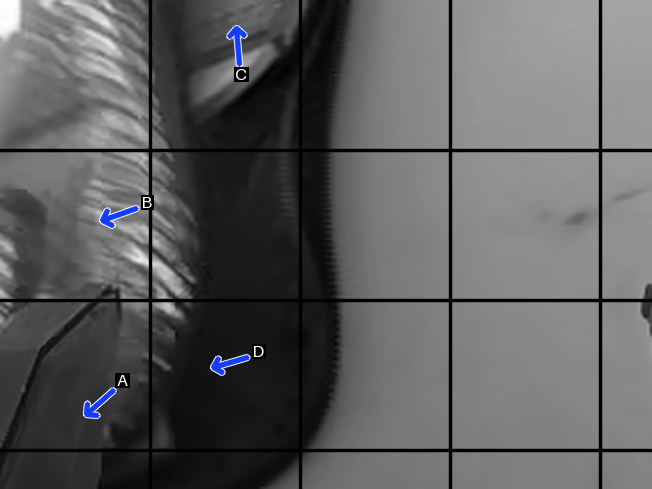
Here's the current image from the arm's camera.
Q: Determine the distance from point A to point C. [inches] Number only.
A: 6.3
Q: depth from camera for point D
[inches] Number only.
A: 7.7
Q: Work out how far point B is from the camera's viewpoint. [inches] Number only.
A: 7.7
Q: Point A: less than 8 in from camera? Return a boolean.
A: true
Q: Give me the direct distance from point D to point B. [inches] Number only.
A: 1.6
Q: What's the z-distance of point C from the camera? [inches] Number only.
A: 9.6
